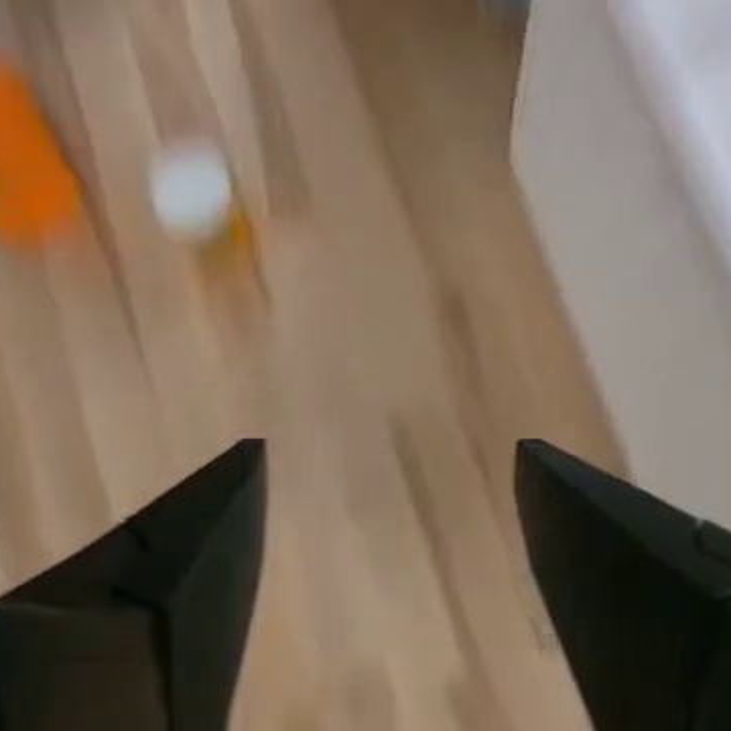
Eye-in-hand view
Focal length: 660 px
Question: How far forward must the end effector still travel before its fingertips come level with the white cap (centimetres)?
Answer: 27.9

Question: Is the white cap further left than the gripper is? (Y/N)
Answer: Y

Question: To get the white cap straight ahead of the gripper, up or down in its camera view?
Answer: up

